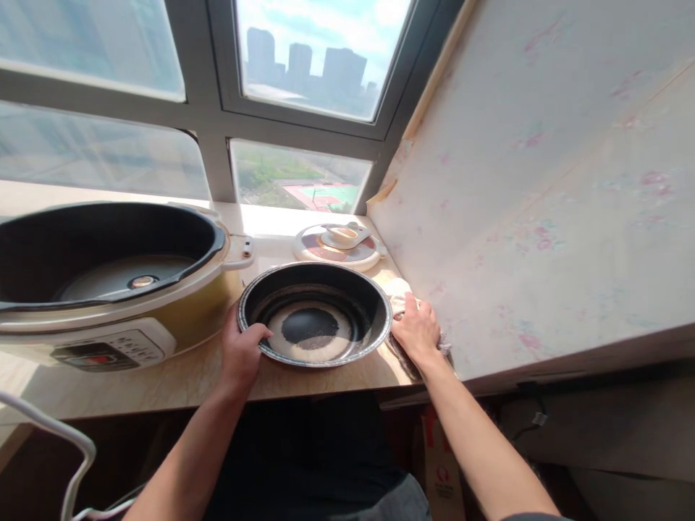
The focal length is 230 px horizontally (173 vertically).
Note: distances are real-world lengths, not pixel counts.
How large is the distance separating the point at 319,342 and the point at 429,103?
745 millimetres

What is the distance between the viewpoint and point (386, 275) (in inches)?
24.52

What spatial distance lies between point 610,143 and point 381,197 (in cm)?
57.7

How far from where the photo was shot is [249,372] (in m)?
0.26

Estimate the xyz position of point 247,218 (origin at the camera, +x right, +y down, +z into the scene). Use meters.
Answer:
(-0.340, -0.189, 0.761)

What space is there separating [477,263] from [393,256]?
0.30 metres

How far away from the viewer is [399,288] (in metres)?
0.52

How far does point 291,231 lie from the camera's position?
0.74 metres

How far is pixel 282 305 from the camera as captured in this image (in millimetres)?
466

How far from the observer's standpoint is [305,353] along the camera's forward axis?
394mm

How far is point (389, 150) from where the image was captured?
0.72 metres

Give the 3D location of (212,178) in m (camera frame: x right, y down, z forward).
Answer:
(-0.441, -0.355, 0.727)

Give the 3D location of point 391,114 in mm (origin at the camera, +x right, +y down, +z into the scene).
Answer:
(122, -545, 638)

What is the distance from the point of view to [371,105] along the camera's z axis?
0.64 metres

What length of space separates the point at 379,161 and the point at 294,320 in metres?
0.69

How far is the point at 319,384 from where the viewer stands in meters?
0.36
